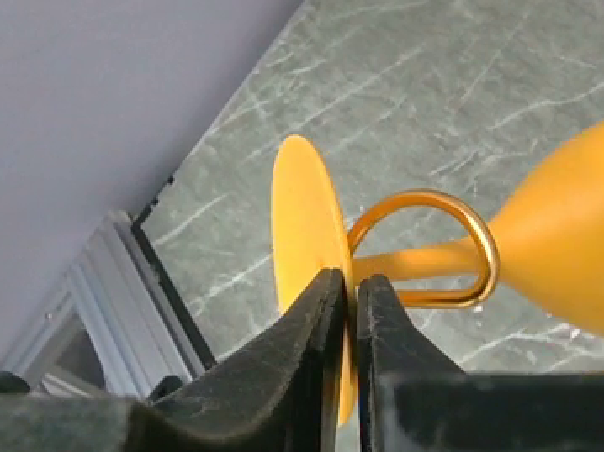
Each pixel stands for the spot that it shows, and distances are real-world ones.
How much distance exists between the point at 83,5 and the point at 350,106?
223mm

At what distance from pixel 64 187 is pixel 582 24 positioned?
480 millimetres

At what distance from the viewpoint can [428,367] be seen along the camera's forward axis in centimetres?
8.8

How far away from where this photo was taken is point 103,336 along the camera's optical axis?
2.224 ft

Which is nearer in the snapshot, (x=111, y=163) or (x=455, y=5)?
(x=455, y=5)

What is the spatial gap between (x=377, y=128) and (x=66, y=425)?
1.622 ft

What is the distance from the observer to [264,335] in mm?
107

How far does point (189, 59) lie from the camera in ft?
2.016

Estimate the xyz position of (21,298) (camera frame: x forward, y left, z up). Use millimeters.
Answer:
(728, 291, -75)

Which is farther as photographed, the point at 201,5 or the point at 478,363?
the point at 201,5

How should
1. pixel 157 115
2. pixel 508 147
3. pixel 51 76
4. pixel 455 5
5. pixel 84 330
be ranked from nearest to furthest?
pixel 508 147
pixel 455 5
pixel 51 76
pixel 157 115
pixel 84 330

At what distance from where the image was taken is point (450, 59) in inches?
19.08

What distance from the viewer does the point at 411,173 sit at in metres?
0.492

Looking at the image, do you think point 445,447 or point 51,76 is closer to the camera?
point 445,447

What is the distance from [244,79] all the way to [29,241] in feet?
0.859

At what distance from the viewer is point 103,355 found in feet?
2.209

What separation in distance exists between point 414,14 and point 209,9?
7.33 inches

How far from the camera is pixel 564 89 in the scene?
1.392 ft

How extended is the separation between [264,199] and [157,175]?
0.165m

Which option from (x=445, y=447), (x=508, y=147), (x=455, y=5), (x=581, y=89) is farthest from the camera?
(x=455, y=5)

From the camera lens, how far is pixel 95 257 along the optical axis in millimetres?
709

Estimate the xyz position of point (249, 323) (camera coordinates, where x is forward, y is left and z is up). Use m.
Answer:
(0.572, 0.043, -0.082)

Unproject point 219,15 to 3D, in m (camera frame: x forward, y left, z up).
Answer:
(0.596, 0.073, 0.188)
